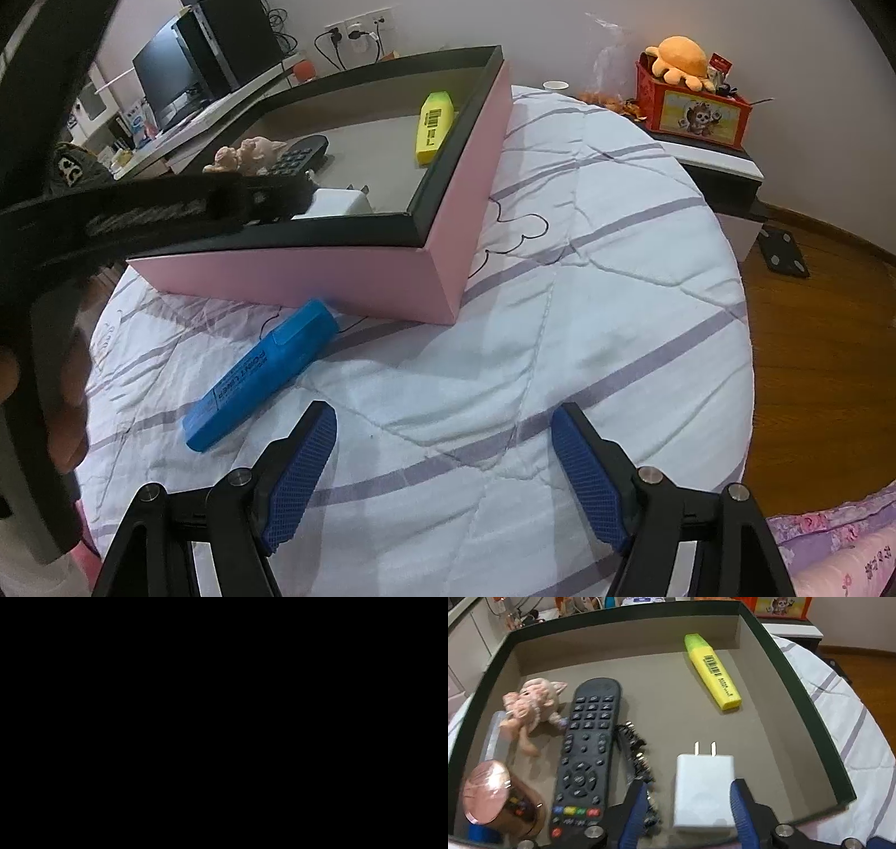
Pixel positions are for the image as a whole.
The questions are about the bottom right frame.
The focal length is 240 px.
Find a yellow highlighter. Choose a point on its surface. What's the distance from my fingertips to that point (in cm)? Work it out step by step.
Where the fingertips would meet: pixel (685, 786), depth ≈ 13.1 cm
Yellow highlighter: pixel (713, 671), depth ≈ 22.5 cm
Ahead = object depth − fingertip depth = 22.5 − 13.1 = 9.4 cm
Right of the fingertips ≈ 2.7 cm
Down from the fingertips ≈ -8.5 cm
Distance = √(ahead² + right² + down²) = √(9.4² + 2.7² + (-8.5)²) = 13.0 cm
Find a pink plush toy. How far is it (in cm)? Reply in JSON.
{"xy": [533, 706], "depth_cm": 15.9}
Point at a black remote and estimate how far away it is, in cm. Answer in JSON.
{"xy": [587, 748], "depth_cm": 17.1}
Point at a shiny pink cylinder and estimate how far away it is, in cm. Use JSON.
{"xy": [494, 795], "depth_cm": 10.7}
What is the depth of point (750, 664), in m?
0.239
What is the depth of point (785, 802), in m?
0.165
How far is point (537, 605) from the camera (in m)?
0.870
